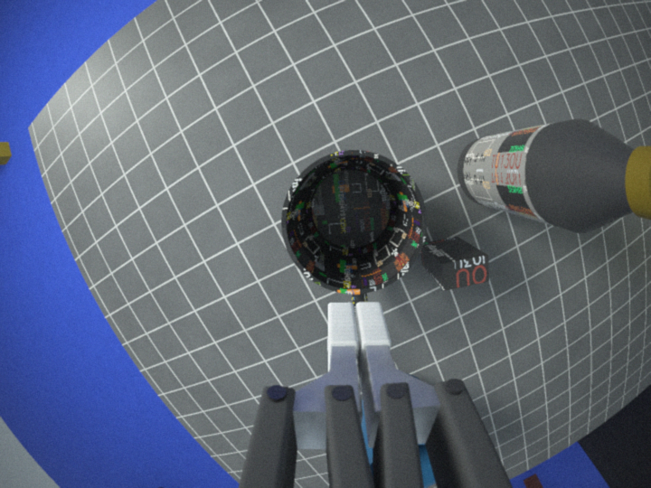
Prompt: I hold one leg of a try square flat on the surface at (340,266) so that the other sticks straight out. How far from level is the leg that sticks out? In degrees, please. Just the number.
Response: 6

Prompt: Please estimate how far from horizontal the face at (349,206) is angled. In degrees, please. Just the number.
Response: 0

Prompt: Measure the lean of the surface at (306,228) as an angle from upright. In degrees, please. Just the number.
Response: 7

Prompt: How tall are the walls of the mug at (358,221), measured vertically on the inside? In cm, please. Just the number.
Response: 7.8

